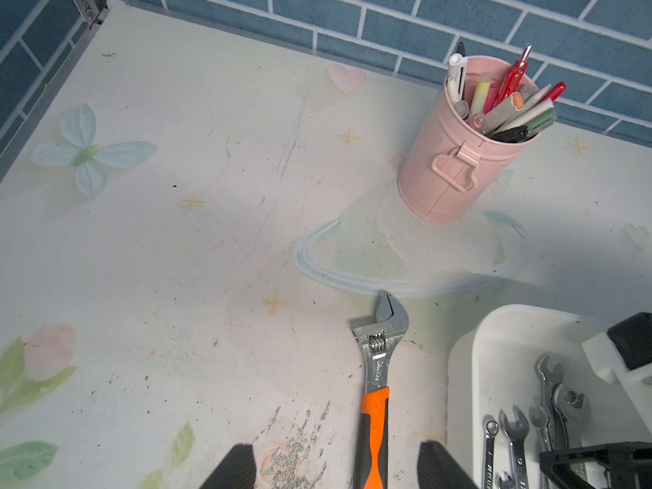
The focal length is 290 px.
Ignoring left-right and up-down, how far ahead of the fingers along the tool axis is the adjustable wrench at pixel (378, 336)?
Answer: 0.163 meters
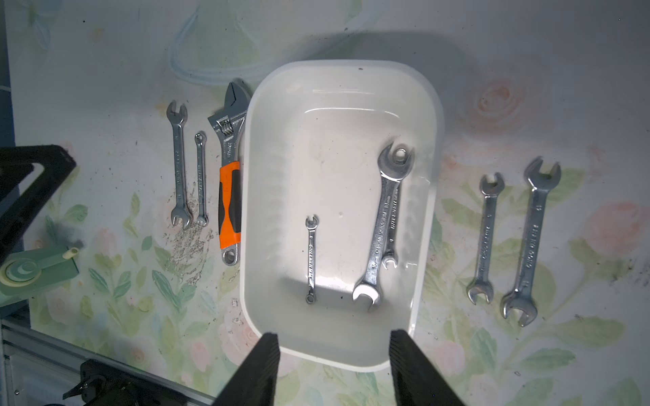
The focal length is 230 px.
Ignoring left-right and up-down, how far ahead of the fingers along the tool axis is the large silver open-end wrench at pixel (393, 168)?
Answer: 0.173 meters
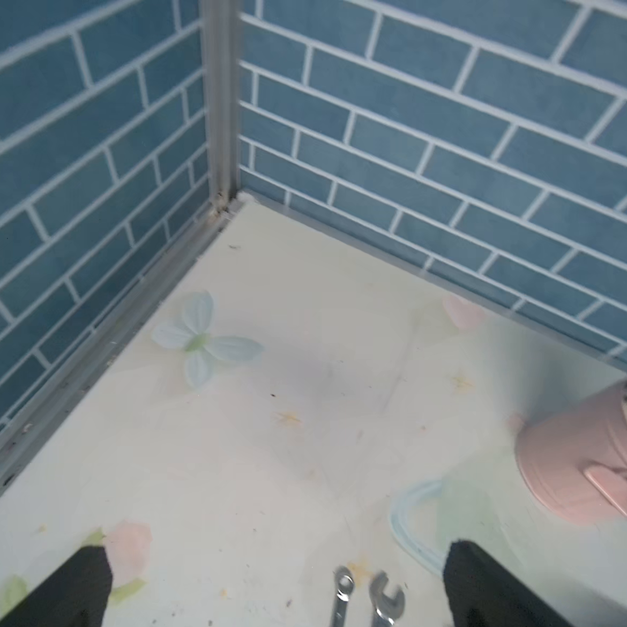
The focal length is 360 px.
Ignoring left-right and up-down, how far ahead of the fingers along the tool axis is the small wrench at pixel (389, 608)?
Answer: 0.103 meters
